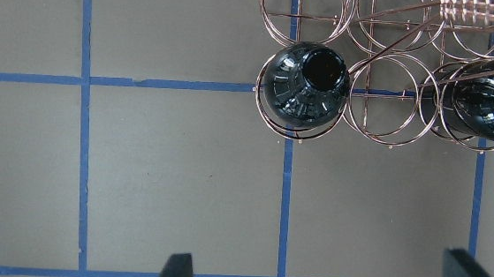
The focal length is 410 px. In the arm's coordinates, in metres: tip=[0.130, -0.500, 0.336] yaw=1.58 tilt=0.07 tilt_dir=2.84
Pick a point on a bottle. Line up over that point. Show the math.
Bottle: pixel (307, 76)
Going straight down, the gripper lands at: (290, 150)
Error right in the image ~ 0.004 m
Error up in the image ~ 0.076 m
Image right, in the arm's axes = (cos(yaw), sin(yaw)) = (cos(1.58), sin(1.58)) = (-0.009, 1.000)
Image up, in the arm's axes = (-sin(yaw), cos(yaw)) = (-1.000, -0.009)
Move = error right * image right + error up * image up = 0.004 * (-0.009, 1.000) + 0.076 * (-1.000, -0.009) = (-0.076, 0.003) m
New position = tip + move = (0.130, -0.500) + (-0.076, 0.003) = (0.054, -0.497) m
Length of the move = sqrt((-0.076)**2 + 0.003**2) = 0.076 m
Lined up already (within 0.02 m)? 0.076 >= 0.02, so no
